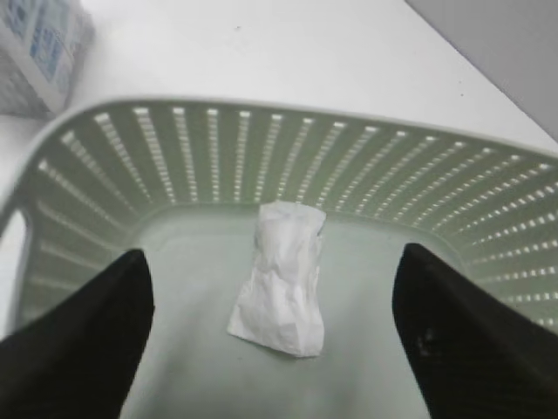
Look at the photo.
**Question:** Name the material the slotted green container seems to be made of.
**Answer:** Plastic

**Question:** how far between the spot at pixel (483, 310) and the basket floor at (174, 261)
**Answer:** Close to 15.6 centimetres.

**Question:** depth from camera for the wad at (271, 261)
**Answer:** I'd estimate 19.5 centimetres.

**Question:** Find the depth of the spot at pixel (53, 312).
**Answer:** About 8.6 centimetres from the camera.

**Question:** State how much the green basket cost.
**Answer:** Can't tell from the photo

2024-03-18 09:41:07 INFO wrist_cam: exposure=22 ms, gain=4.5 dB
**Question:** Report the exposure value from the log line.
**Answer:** 22 ms

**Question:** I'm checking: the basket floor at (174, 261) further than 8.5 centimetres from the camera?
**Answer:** Yes

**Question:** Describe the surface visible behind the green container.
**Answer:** A plain white surface

